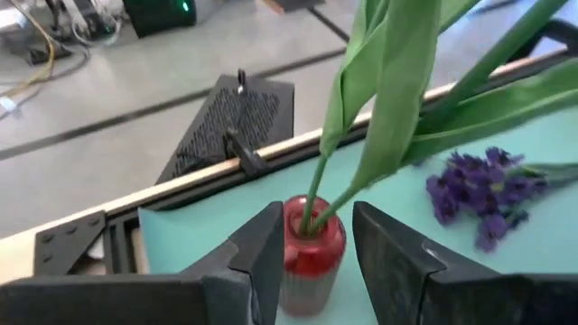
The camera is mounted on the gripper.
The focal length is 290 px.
**Tell the distance of the fingers tips to the purple bloom @ 500,159. Report lengths in inches. Number only.**
10.8

**Would the gripper still be short of the red vase after advancing 1 in in the direction it points? Yes or no?**
Yes

**Does the direction the gripper faces take it within 0.8 in of the red vase? Yes or no?**
No

